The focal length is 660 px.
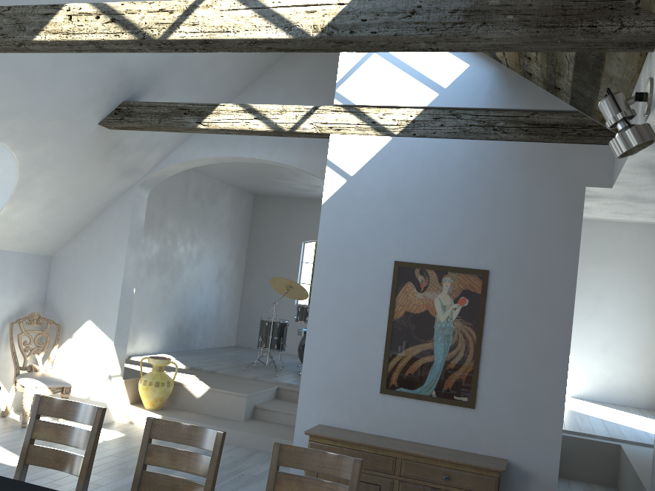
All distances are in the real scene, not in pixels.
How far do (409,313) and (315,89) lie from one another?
2.96m

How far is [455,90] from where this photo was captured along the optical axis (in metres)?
5.19

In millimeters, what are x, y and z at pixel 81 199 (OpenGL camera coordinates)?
(-2678, 502, -7180)

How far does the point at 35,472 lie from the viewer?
548cm

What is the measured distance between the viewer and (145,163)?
7.32 meters

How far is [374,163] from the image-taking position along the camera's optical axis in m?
5.34

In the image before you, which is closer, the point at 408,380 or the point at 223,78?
the point at 408,380

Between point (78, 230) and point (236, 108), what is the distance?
300 centimetres

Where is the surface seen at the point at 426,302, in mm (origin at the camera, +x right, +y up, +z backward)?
(771, -440, -5087)

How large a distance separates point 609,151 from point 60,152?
487 cm

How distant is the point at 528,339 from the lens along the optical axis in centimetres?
483

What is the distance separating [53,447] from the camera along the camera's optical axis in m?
6.29

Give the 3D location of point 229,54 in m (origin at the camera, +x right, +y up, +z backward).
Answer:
(-0.97, 1.90, -6.53)

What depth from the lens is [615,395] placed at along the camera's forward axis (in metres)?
10.4

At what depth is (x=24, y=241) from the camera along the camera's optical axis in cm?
723

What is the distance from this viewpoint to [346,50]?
3568mm

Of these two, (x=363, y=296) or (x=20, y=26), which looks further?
(x=363, y=296)

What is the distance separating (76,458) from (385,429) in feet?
7.75

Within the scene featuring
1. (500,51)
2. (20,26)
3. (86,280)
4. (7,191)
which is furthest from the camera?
(86,280)

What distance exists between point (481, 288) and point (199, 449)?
3.56 metres

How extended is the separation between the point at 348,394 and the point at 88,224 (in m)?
4.13

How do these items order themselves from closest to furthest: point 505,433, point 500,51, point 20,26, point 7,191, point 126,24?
point 500,51 → point 126,24 → point 20,26 → point 505,433 → point 7,191

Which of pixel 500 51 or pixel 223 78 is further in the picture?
pixel 223 78
